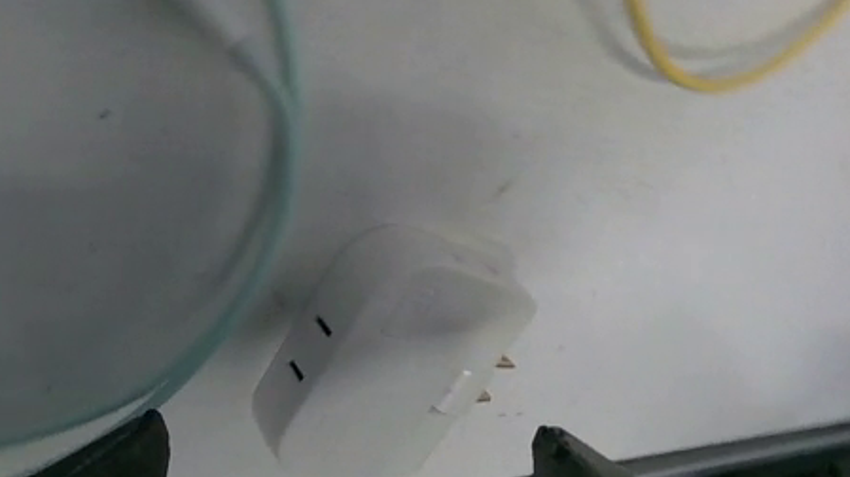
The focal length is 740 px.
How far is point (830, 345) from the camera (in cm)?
34.6
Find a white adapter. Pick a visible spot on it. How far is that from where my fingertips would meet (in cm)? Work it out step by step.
Where the fingertips would meet: pixel (348, 437), depth ≈ 14.9 cm
White adapter: pixel (411, 317), depth ≈ 16.4 cm
Ahead = object depth - fingertip depth = 16.4 - 14.9 = 1.5 cm
Right of the fingertips ≈ 1.3 cm
Down from the fingertips ≈ -2.5 cm
Distance = sqrt(ahead^2 + right^2 + down^2) = sqrt(1.5^2 + 1.3^2 + (-2.5)^2) = 3.2 cm
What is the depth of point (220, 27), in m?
0.12
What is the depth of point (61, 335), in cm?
14.2
